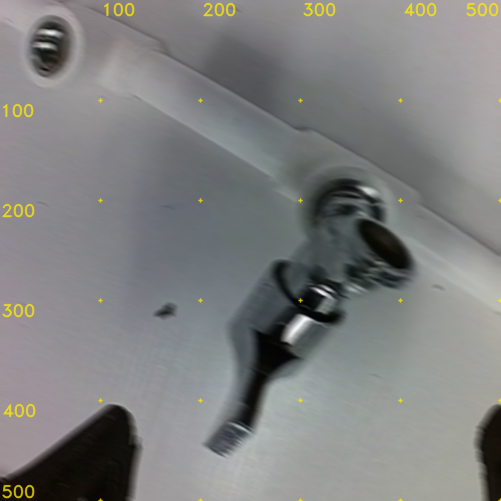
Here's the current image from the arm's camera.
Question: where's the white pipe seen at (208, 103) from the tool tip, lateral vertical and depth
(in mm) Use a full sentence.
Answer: The displacement from the fingertips to the white pipe seen at (208, 103) in the end-effector frame is 48 millimetres left, 62 millimetres up and 120 millimetres forward.

